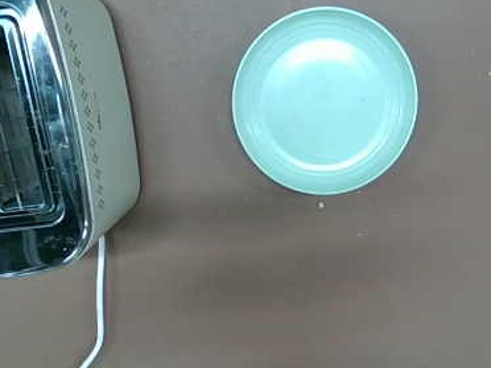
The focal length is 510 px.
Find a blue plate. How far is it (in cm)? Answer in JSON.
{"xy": [326, 94], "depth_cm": 56.2}
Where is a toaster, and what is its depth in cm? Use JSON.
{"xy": [24, 41], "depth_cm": 37.1}
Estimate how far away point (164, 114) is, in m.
0.568
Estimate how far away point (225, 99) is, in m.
0.566
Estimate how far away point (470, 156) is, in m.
0.589
